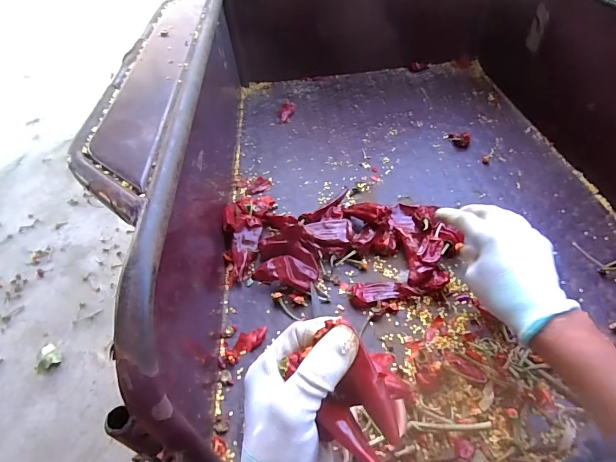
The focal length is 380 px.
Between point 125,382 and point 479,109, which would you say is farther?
point 479,109

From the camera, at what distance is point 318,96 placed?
0.81 metres

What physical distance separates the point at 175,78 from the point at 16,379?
854 millimetres

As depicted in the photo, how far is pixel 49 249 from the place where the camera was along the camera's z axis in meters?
1.11

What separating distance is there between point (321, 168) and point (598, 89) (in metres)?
0.41

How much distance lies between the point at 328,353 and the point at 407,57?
0.83m

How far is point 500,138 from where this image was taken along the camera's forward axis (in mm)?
654

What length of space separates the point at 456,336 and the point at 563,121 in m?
0.42

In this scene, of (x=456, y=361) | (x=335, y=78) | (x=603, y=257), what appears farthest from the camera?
(x=335, y=78)

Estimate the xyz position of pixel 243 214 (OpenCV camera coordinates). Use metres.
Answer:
(-0.089, -0.023, 0.532)

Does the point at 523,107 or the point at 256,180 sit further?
the point at 523,107

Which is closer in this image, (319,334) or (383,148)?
(319,334)

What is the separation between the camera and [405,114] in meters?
0.73

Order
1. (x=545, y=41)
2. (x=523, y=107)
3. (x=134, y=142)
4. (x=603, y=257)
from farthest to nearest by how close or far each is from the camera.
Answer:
(x=523, y=107) → (x=545, y=41) → (x=603, y=257) → (x=134, y=142)

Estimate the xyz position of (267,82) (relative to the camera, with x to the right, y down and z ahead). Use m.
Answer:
(-0.093, -0.338, 0.869)

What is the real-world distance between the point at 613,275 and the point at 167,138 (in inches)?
20.36

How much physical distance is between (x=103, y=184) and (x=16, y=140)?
5.058 feet

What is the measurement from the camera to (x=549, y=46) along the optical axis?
592 mm

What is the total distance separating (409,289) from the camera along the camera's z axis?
44.8 cm

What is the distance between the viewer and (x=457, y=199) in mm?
560

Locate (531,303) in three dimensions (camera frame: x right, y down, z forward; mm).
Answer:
(184, 60, 311)

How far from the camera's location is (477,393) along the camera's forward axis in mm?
368

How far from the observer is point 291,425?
21.6 centimetres
